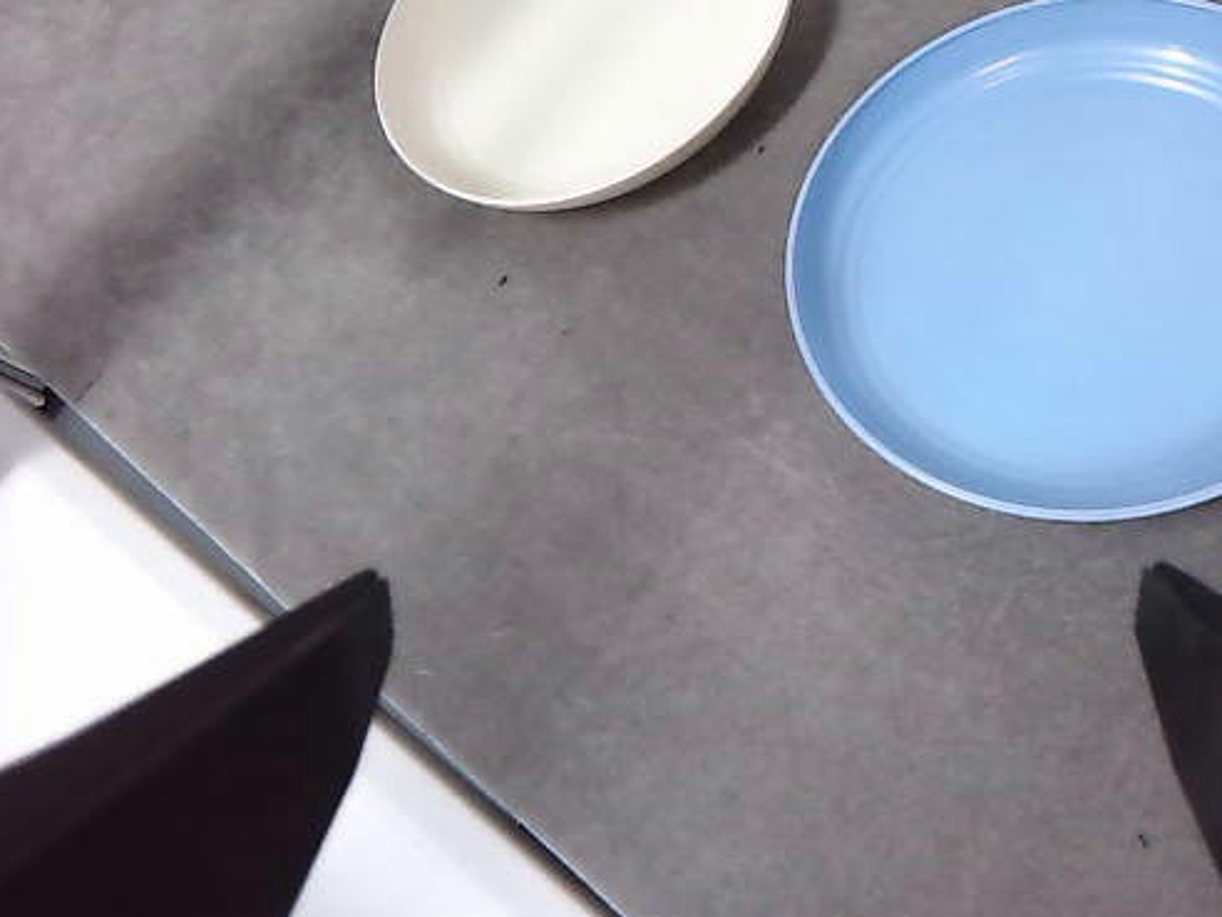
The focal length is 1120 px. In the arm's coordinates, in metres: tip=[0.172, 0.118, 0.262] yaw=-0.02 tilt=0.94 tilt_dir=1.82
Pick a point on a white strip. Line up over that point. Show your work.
White strip: at (100, 659)
Where the gripper would land: (1049, 844)
Offset right in the picture ~ -0.361 m
Offset up in the picture ~ 0.075 m
Picture right, in the arm's axes = (cos(yaw), sin(yaw)) = (cos(-0.02), sin(-0.02)) = (1.000, -0.020)
Picture up, in the arm's axes = (-sin(yaw), cos(yaw)) = (0.020, 1.000)
Move = offset right * picture right + offset up * picture up = -0.361 * (1.000, -0.020) + 0.075 * (0.020, 1.000) = (-0.359, 0.082) m
New position = tip + move = (0.172, 0.118) + (-0.359, 0.082) = (-0.187, 0.200) m
Length of the move = sqrt((-0.359)**2 + 0.082**2) = 0.368 m
Already lined up (within 0.02 m)? 0.368 >= 0.02, so no
